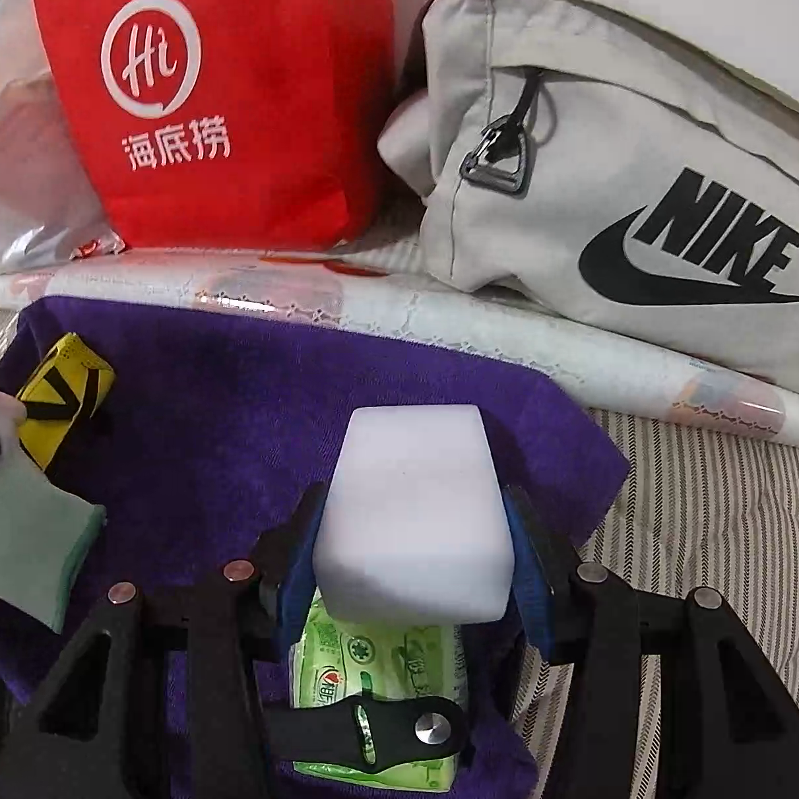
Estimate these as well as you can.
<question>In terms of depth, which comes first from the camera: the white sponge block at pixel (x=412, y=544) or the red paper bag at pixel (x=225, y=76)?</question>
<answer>The white sponge block</answer>
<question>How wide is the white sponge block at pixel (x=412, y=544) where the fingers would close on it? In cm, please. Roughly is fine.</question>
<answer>Approximately 5 cm</answer>
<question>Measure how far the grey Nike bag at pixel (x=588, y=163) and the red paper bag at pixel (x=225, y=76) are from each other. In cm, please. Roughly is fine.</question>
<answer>Approximately 19 cm</answer>
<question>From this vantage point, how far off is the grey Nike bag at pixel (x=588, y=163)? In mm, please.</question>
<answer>Approximately 145 mm</answer>
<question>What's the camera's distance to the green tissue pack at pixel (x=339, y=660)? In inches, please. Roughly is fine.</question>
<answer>Approximately 4 in</answer>
